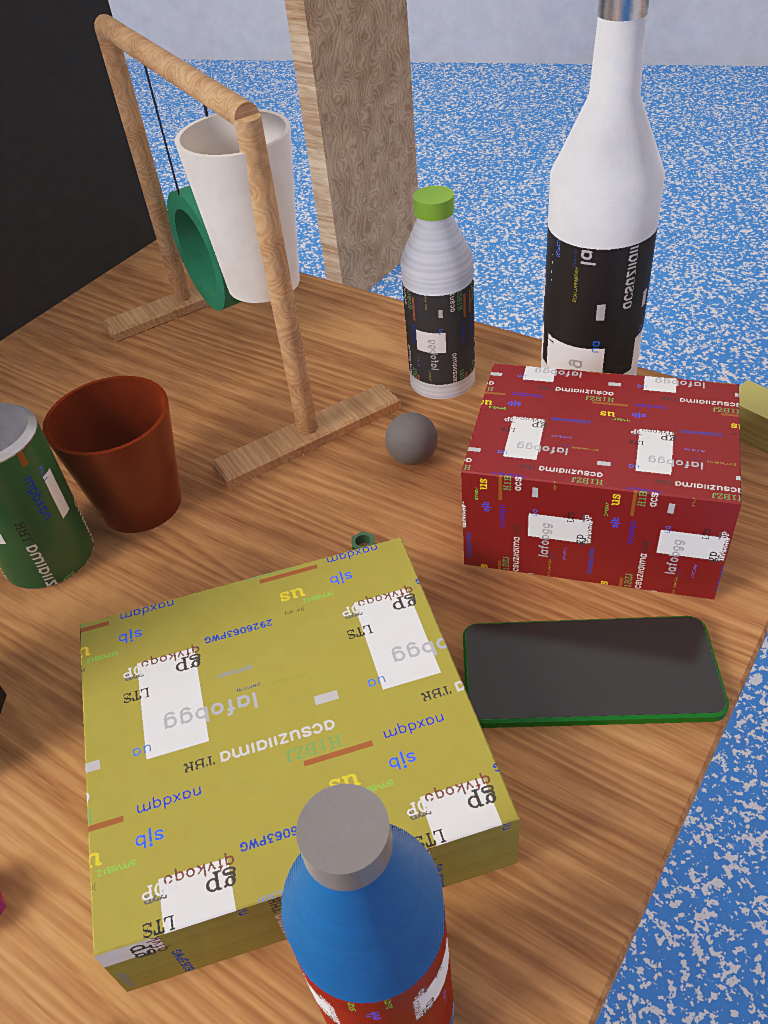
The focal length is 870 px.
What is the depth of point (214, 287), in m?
0.786
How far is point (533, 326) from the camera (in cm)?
223.3
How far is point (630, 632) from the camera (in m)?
0.540
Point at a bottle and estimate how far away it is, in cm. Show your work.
Location: (604, 210)
Endpoints: (550, 180), (662, 189)
Span in the image = sqrt((662 - 550)^2 + (189 - 180)^2) = 112 px
Physical span: about 7.3 cm
Depth = focal length * physical span / span in the image = 870 * 7.3 / 112 = 56.7 cm
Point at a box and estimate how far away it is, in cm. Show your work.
Location: (259, 741)
Endpoints: (88, 813), (464, 689)
Span in the image = sqrt((464 - 88)^2 + (813 - 689)^2) = 396 px
Physical span: about 20.3 cm
Depth = focal length * physical span / span in the image = 870 * 20.3 / 396 = 44.6 cm
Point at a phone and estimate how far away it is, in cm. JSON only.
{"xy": [593, 672], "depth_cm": 52.2}
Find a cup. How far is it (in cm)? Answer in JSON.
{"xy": [233, 198], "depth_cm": 55.9}
